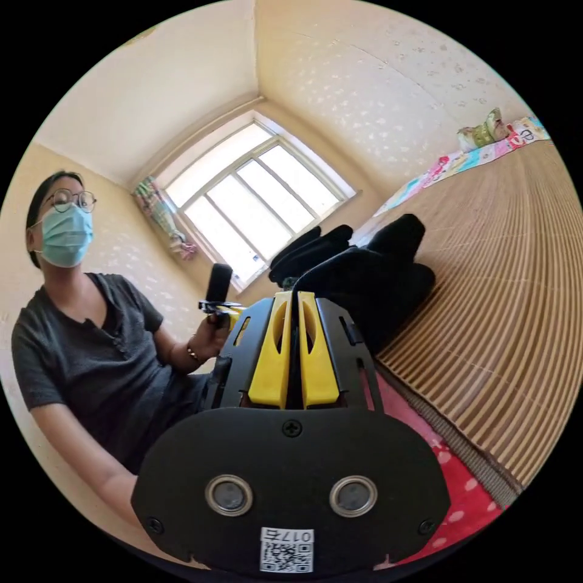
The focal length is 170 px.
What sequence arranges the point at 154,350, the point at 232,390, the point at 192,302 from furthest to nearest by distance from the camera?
the point at 192,302 > the point at 154,350 > the point at 232,390

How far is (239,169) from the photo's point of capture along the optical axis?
2008mm

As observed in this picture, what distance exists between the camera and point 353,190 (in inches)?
74.69

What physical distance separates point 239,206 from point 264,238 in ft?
1.95

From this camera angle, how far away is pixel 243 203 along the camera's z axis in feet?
6.79

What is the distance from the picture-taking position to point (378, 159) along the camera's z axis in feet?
4.82

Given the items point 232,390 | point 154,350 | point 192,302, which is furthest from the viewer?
point 192,302

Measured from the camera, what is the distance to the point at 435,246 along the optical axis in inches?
10.44

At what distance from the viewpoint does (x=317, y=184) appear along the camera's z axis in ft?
6.91

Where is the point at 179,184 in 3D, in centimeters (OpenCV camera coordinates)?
(-171.4, -177.3, 195.4)

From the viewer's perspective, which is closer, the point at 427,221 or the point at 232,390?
the point at 232,390

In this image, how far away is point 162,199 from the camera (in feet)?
5.57

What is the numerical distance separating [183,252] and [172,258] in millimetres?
190

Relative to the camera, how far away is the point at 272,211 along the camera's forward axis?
6.868ft

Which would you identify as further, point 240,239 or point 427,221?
point 240,239

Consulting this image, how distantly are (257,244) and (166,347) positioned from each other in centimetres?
192.7

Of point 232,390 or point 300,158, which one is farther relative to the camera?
point 300,158

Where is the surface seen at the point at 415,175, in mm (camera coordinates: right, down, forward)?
(1363, -1338, 1264)

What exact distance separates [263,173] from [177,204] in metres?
1.37

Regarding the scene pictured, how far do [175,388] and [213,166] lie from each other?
2.88m

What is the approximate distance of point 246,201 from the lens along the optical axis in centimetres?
207.1

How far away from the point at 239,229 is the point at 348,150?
6.020 feet

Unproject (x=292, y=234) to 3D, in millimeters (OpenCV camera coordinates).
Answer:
(33, -846, 2135)
